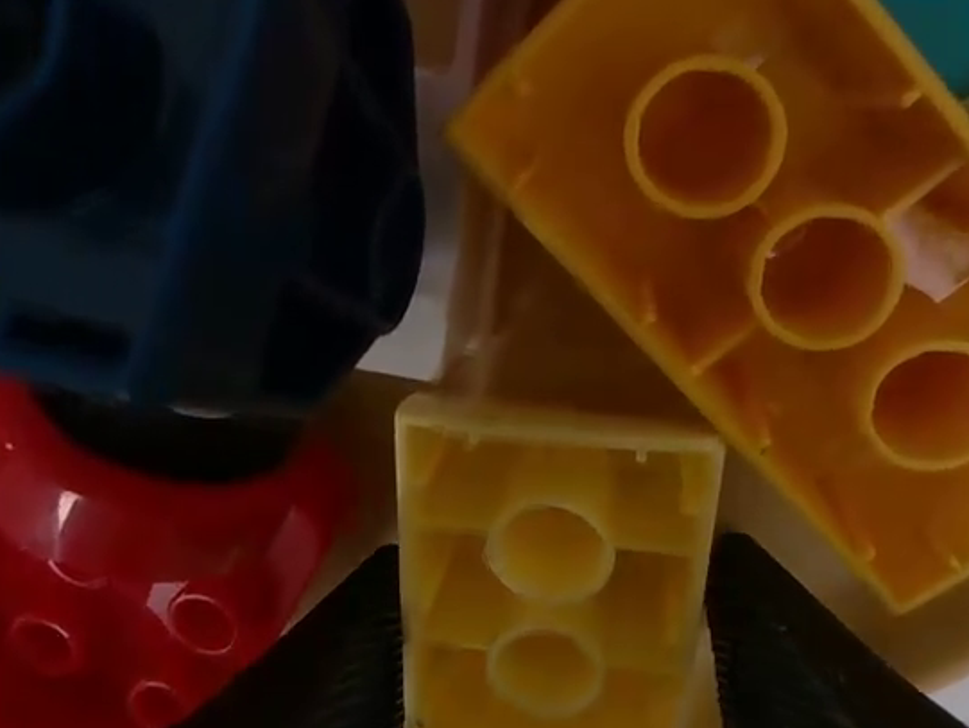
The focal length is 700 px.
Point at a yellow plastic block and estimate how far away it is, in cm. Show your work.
Position in the image: (559, 605)
Edges: (402, 572), (706, 572)
Apparent size = 706 - 402 = 304 px
Real size: about 3.3 cm
Depth = focal length * real size / apparent size = 700 * 3.3 / 304 = 7.6 cm
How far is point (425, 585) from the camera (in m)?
0.08
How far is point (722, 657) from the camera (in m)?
0.09
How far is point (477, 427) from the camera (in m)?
0.07
